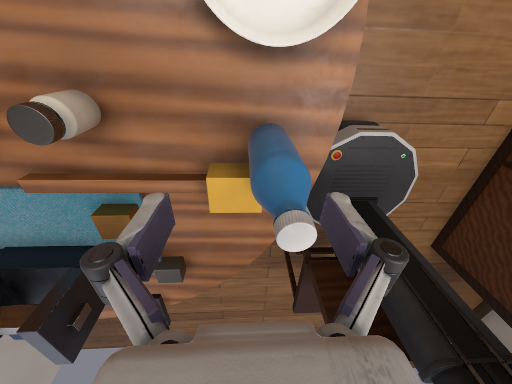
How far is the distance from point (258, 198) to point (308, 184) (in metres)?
0.06

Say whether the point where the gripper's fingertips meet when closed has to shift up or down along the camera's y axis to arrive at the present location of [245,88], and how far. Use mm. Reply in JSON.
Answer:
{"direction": "up", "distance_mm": 162}

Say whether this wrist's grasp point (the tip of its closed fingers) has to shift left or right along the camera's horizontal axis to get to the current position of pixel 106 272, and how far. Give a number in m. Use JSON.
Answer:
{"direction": "left", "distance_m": 0.054}

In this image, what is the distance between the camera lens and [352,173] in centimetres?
97.2

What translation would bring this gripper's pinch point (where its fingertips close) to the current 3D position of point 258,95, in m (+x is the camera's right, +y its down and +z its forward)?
(0.008, -0.154, 0.177)

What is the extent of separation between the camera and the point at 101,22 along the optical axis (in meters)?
0.26

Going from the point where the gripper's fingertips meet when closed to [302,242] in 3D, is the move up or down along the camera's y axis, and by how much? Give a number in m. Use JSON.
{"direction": "down", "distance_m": 0.032}

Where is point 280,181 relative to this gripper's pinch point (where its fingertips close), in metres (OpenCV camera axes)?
(0.028, -0.020, 0.067)

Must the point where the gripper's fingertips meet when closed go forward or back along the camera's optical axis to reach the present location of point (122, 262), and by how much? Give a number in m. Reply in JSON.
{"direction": "back", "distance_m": 0.053}

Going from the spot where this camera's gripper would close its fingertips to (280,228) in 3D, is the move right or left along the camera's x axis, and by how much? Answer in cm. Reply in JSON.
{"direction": "right", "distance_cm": 2.4}

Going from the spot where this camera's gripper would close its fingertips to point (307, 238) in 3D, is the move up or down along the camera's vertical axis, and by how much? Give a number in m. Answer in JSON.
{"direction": "down", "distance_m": 0.028}

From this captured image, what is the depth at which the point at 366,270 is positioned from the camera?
0.273 feet

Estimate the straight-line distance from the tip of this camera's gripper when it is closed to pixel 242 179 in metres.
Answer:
0.19

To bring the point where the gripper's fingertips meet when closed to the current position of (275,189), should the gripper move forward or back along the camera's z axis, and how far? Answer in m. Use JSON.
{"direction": "forward", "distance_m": 0.065}

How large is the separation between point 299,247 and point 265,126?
0.21 metres

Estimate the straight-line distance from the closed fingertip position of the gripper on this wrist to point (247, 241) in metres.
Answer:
0.36

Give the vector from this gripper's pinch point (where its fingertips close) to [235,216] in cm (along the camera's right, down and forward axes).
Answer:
(-3.8, 4.1, 30.1)

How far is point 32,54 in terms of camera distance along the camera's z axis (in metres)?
0.27

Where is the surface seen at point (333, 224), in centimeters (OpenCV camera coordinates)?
(4.5, 1.9, 12.1)

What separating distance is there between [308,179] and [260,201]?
56 millimetres
